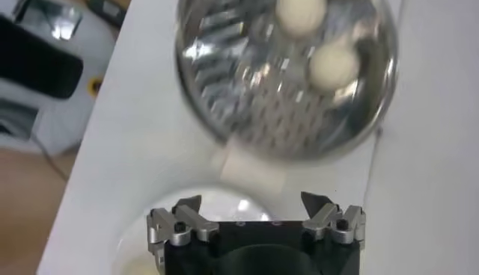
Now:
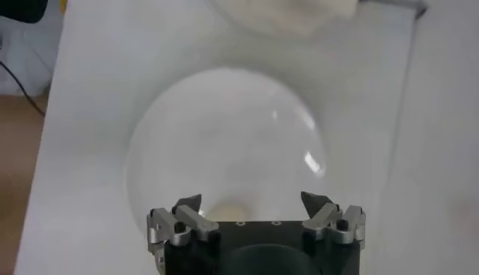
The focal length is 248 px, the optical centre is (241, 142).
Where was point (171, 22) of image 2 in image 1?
[162, 145]
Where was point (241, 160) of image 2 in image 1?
hidden
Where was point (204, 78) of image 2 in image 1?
[183, 194]
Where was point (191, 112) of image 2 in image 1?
hidden
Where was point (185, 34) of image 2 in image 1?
[173, 154]
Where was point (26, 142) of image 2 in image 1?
[41, 192]
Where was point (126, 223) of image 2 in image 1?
out of view
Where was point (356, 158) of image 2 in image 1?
hidden
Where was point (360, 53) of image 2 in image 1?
[324, 167]
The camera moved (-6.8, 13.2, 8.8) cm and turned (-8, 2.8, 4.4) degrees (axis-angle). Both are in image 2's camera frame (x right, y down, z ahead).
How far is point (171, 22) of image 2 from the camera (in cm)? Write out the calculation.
Match in image 1: (162, 145)
Lens distortion: small
Without the rotation = (162, 145) rotated by (8, -2.8, -4.4) degrees = (147, 117)
Parallax in y = 117 - 22 = 95 px
Pixels from centre = 117 - 142 = -25 px
Depth = (focal length * move down - pixels from centre * move ahead) / parallax = (248 * 13.2 - (-25) * 8.8) / 95 = (3273.6 - (-220)) / 95 = 3493.6 / 95 = 36.8 cm
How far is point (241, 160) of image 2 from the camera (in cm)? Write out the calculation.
Match in image 1: hidden, so can't triangulate
Depth by eye ~ 39.6 cm
